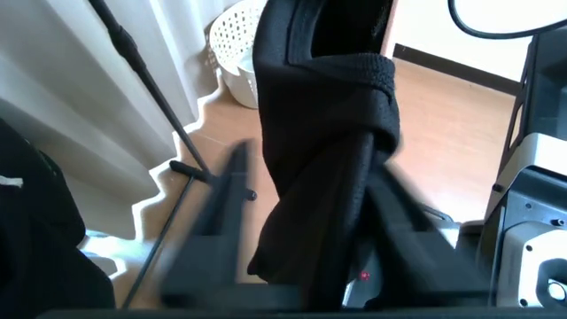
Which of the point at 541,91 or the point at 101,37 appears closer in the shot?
the point at 541,91

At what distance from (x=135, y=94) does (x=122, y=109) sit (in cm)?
8.6

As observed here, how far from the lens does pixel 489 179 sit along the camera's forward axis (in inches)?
50.49

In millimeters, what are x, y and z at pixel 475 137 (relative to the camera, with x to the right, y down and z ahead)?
(923, -106, 1367)

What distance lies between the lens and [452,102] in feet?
4.725

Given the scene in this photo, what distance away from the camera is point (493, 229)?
1.220 feet

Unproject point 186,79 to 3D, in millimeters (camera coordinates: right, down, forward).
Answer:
(-371, -315, 1129)

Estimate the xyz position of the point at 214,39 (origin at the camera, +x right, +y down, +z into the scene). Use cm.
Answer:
(-27.9, -50.6, 121.1)

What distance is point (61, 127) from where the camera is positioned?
648 mm

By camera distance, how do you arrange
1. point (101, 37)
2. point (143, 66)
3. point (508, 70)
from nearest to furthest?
point (143, 66) < point (101, 37) < point (508, 70)

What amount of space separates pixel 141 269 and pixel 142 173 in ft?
1.230

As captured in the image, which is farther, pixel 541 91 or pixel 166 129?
pixel 166 129

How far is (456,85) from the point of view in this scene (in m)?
1.478

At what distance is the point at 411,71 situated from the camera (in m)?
1.504

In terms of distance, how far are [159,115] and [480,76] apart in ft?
5.002

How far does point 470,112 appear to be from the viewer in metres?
1.420

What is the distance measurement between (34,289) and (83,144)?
0.426 m

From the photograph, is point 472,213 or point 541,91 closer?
point 541,91

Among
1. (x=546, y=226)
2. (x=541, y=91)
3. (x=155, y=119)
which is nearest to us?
(x=546, y=226)

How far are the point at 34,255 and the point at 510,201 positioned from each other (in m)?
0.646

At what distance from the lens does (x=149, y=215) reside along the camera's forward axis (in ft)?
3.903

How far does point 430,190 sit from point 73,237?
1268 millimetres

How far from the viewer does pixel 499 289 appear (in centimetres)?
32.6
